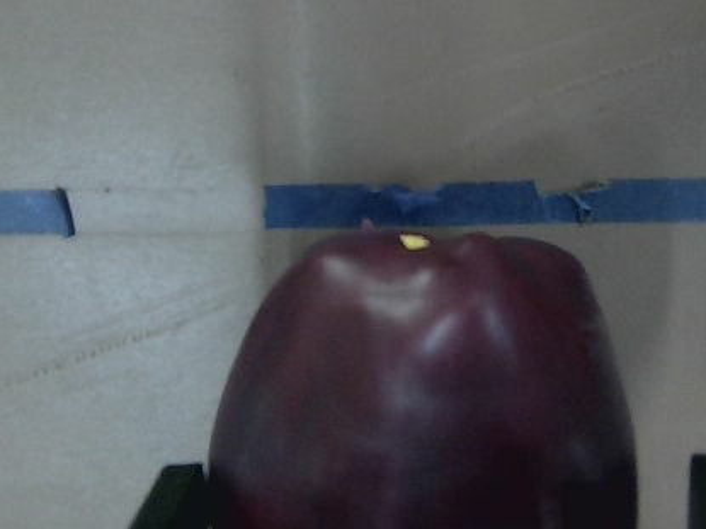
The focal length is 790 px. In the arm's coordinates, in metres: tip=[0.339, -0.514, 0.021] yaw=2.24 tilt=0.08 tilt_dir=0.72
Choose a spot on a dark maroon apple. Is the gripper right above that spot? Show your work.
Dark maroon apple: pixel (424, 441)
Spot straight below the gripper: (442, 475)
Gap right in the image ≈ -0.004 m
Gap up in the image ≈ 0.017 m
Image right, in the arm's axes = (cos(yaw), sin(yaw)) = (cos(2.24), sin(2.24)) = (-0.620, 0.784)
Image up, in the arm's axes = (-sin(yaw), cos(yaw)) = (-0.784, -0.620)
Move = gap right * image right + gap up * image up = -0.004 * (-0.620, 0.784) + 0.017 * (-0.784, -0.620) = (-0.011, -0.014) m
Goal = tip + move = (0.339, -0.514) + (-0.011, -0.014) = (0.328, -0.528) m
Distance to move = sqrt((-0.011)^2 + (-0.014)^2) = 0.018 m
Lined up (within 0.02 m)? 0.018 < 0.02, so yes
